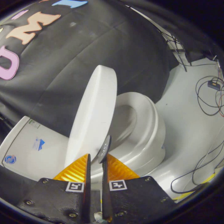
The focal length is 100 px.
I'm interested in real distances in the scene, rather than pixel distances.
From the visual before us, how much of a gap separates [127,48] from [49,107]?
2.426ft

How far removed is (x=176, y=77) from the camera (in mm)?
748

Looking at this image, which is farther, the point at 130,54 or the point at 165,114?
the point at 165,114

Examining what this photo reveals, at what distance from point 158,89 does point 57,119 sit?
2.870ft

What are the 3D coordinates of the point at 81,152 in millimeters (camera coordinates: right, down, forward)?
(-41, 67, 129)

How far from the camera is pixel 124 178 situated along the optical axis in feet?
0.253

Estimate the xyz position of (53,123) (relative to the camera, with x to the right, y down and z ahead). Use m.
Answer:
(-0.478, 0.105, 0.731)

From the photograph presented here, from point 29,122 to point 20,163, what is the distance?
0.281 metres

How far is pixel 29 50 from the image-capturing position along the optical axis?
0.387 metres

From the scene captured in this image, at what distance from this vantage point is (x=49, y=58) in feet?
1.565

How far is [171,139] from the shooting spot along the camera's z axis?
0.509m

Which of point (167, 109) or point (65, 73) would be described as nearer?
point (65, 73)

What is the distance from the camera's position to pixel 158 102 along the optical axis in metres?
0.801

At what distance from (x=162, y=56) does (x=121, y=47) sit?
380mm

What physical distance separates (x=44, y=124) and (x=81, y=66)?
2.015 ft

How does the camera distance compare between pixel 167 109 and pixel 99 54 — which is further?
pixel 167 109

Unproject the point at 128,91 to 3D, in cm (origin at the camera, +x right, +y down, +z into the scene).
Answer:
(12.1, -16.9, 72.3)

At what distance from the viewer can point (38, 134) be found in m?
0.422

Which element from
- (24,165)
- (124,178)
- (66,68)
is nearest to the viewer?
(124,178)

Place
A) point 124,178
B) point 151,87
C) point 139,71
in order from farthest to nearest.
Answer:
point 151,87, point 139,71, point 124,178

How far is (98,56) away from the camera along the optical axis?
552 millimetres

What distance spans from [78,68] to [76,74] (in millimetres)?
48

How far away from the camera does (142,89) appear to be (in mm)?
743
